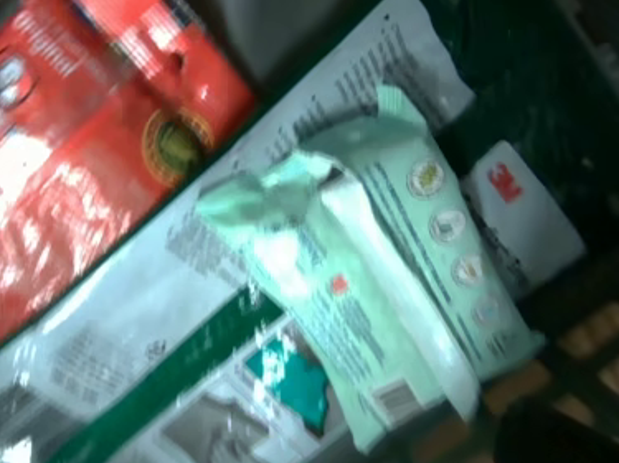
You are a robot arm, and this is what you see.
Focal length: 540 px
How should I move, left or right, to get my gripper in line with the red snack packet at <53, 149>? Tell me briefly. -> Left, no doubt.
How much further along its pointing direction must the tool tip go to reach the level of the red snack packet at <53, 149>? Tell me briefly. -> 9.8 centimetres.
how much up/down does the arm need to go, in the end effector's frame, to face the red snack packet at <53, 149> straight on
Tell me briefly. -> I'd say 2.0 centimetres up.
